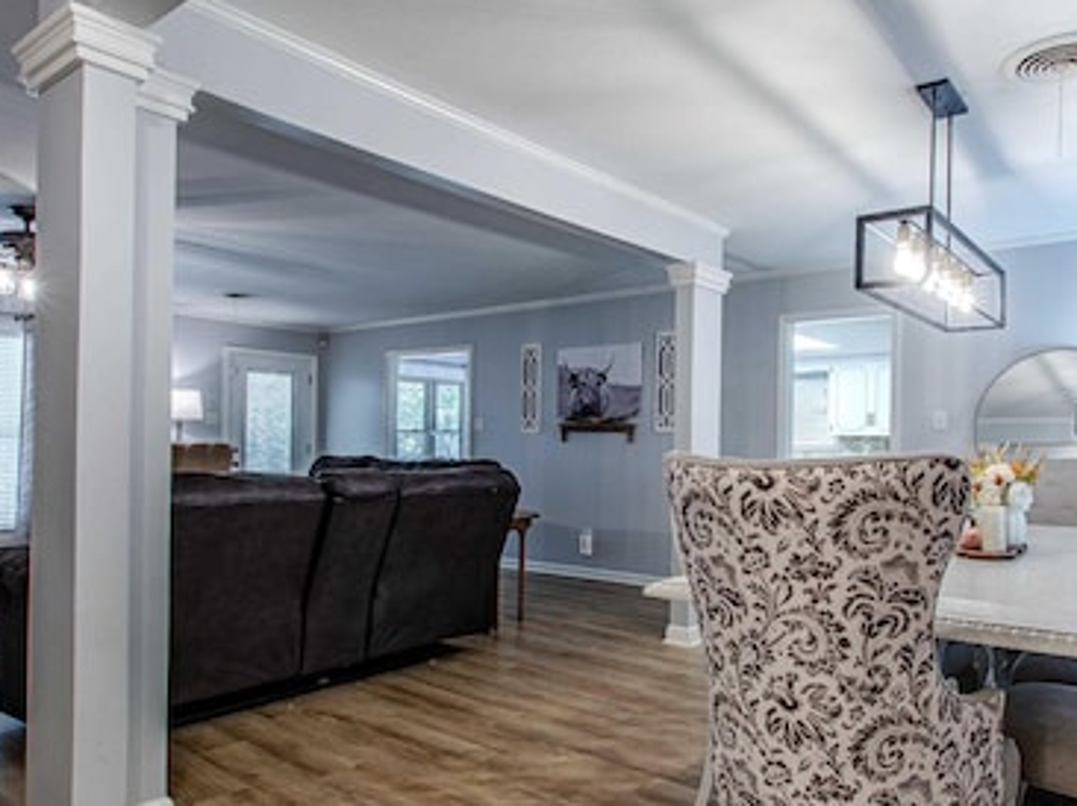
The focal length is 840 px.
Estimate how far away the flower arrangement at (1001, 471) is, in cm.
256.2
